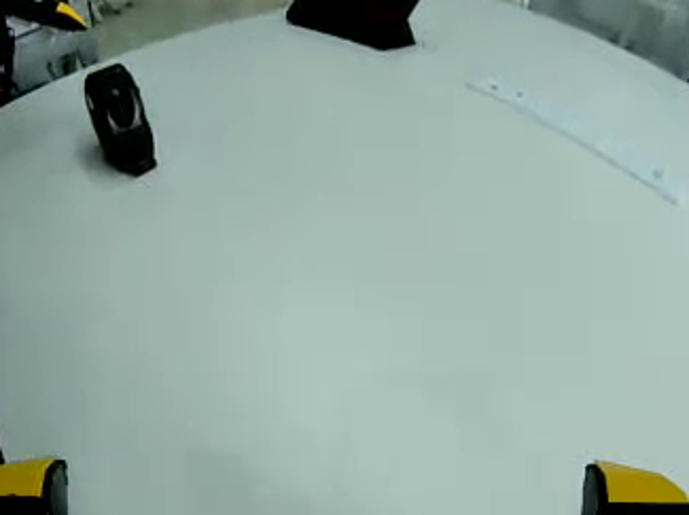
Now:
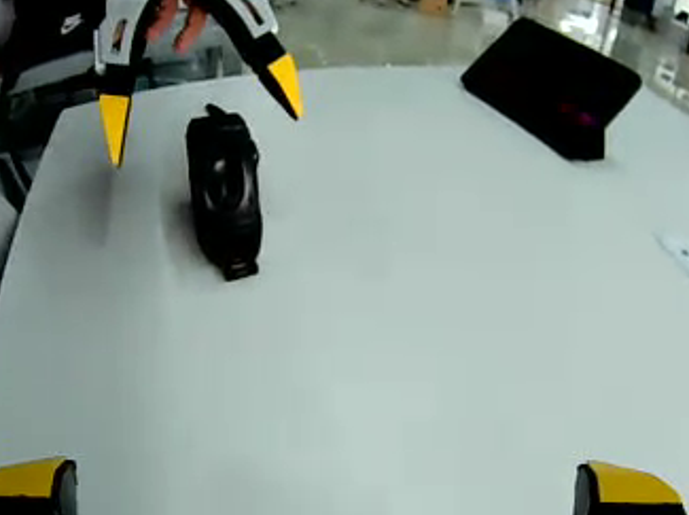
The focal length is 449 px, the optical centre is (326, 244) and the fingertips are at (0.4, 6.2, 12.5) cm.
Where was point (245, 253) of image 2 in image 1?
[145, 154]
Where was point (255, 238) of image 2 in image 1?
[149, 141]
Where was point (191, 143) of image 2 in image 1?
[90, 90]
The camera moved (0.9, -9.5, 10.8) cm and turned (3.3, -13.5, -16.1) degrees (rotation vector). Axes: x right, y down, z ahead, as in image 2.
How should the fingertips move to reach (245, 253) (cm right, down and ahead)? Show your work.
Same point in image 1: (145, 154)
Lens distortion: too large to triangulate
Depth ~ 29.5 cm
Right of the camera = (x - centre x) * depth / focal length = (245 - 326) * 29.5 / 449 = -5.3 cm
Down from the camera = (y - centre y) * depth / focal length = (253 - 244) * 29.5 / 449 = 0.6 cm
From the fingertips = (right, down, depth) - fingertips = (-5.3, 0.6, 29.5) - (0.4, 6.2, 12.5) = (-5.7, -5.6, 17.0) cm
Between the fingers? no
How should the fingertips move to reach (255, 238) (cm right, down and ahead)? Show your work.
Same point in image 1: (149, 141)
Lens distortion: too large to triangulate
Depth ~ 29.1 cm
Right of the camera = (x - centre x) * depth / focal length = (255 - 326) * 29.1 / 449 = -4.6 cm
Down from the camera = (y - centre y) * depth / focal length = (238 - 244) * 29.1 / 449 = -0.4 cm
From the fingertips = (right, down, depth) - fingertips = (-4.6, -0.4, 29.1) - (0.4, 6.2, 12.5) = (-5.0, -6.6, 16.6) cm
Between the fingers? no
